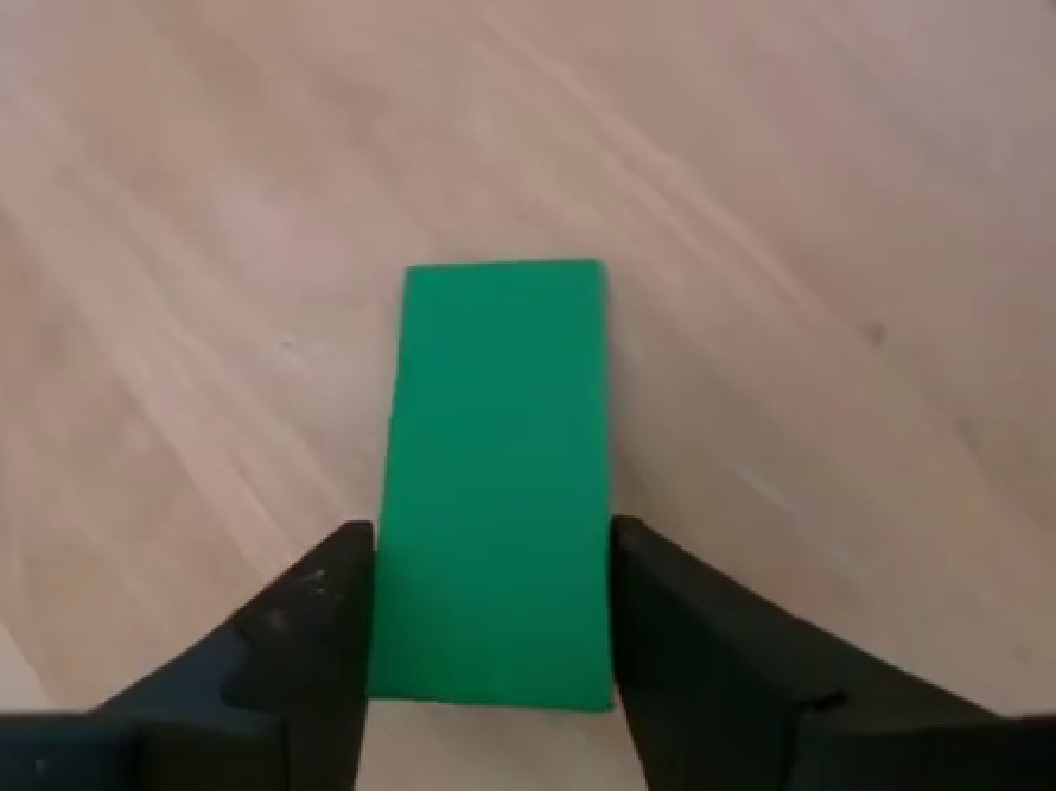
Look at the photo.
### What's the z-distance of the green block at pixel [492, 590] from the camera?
Estimated at 9.5 cm.

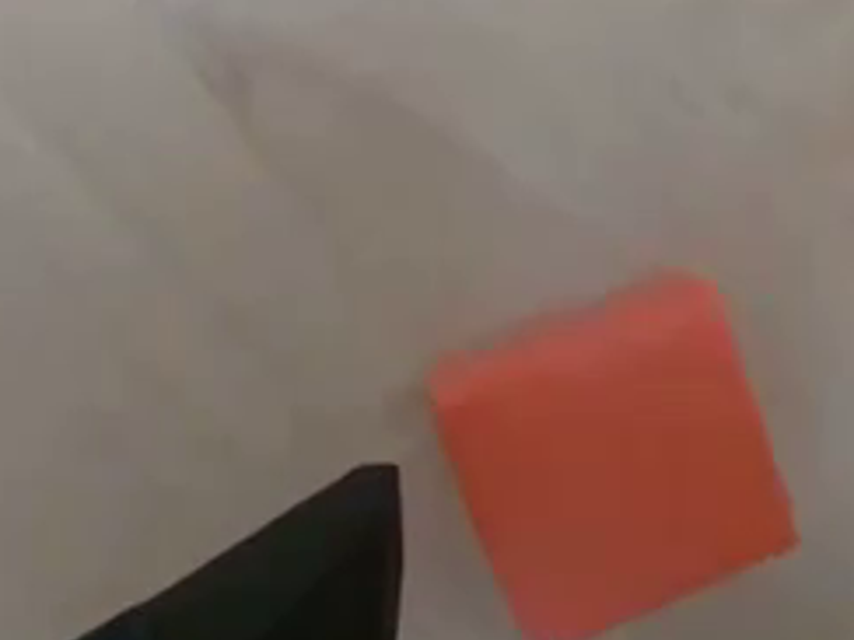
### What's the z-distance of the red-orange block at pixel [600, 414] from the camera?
Estimated at 11.2 cm.

